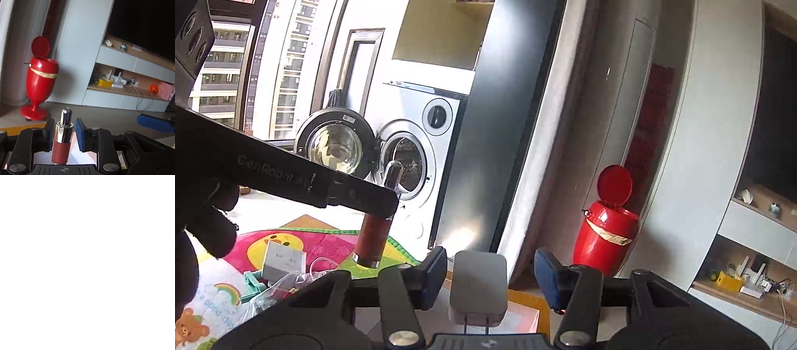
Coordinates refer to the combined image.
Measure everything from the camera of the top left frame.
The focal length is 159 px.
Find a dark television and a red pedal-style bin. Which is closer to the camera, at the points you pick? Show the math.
Dark television: at (148, 22), depth ≈ 177.1 cm
Red pedal-style bin: at (41, 79), depth ≈ 121.0 cm
Depths: 121.0 < 177.1
Answer: red pedal-style bin
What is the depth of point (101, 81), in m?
1.99
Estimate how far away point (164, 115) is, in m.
2.31
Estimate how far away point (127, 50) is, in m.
1.93
